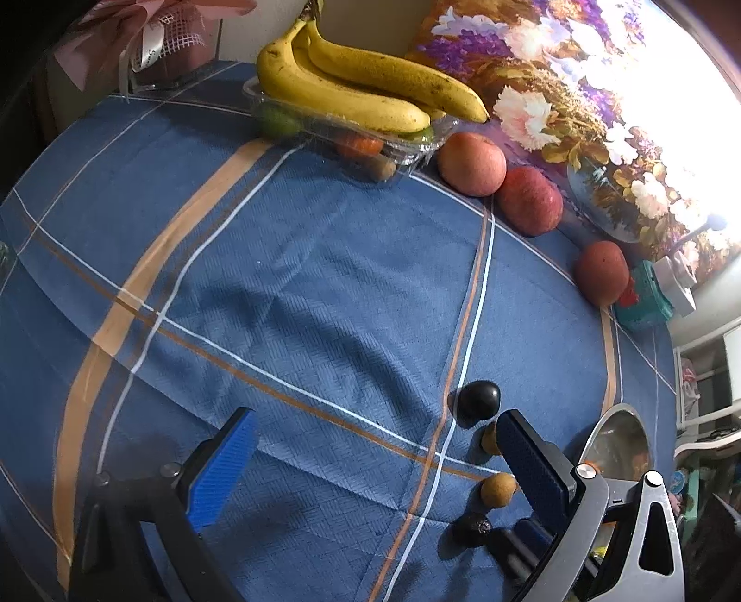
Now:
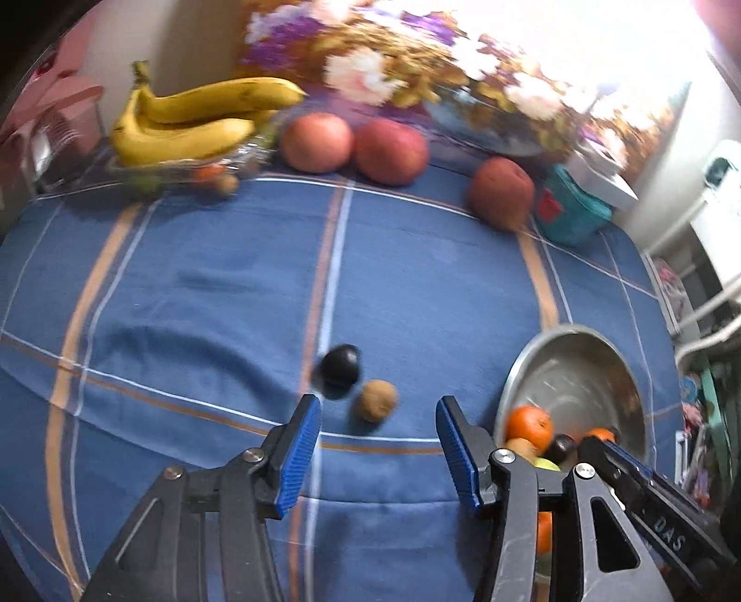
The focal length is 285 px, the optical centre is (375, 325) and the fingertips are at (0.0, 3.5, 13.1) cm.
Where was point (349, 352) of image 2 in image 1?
[493, 390]
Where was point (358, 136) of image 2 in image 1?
[510, 175]
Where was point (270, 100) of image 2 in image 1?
[458, 107]
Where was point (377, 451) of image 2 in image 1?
[485, 481]
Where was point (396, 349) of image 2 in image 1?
[515, 394]
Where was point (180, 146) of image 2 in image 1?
[351, 105]
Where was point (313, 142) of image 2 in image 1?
[477, 165]
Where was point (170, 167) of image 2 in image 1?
[327, 120]
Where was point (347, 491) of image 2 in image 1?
[453, 514]
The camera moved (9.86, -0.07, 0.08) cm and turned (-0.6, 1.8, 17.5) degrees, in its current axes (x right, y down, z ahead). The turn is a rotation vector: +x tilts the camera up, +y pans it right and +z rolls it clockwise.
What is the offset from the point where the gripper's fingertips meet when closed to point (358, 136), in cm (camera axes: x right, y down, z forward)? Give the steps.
Same point in image 1: (510, 175)
Lens distortion: too large to triangulate
Estimated depth ≈ 24.3 cm
Right of the camera ≈ -1.7 cm
Down from the camera ≈ -19.2 cm
Offset = (right, down, depth) - fingertips = (-1.7, -19.2, 24.3) - (0.0, 3.5, 13.1) = (-1.7, -22.7, 11.2) cm
Between the fingers? no
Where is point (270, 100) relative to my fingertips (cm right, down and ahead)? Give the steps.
Same point in image 1: (458, 107)
Lens distortion: too large to triangulate
Estimated depth ≈ 18.2 cm
Right of the camera ≈ -9.3 cm
Down from the camera ≈ -20.0 cm
Offset = (right, down, depth) - fingertips = (-9.3, -20.0, 18.2) - (0.0, 3.5, 13.1) = (-9.3, -23.5, 5.1) cm
Between the fingers? no
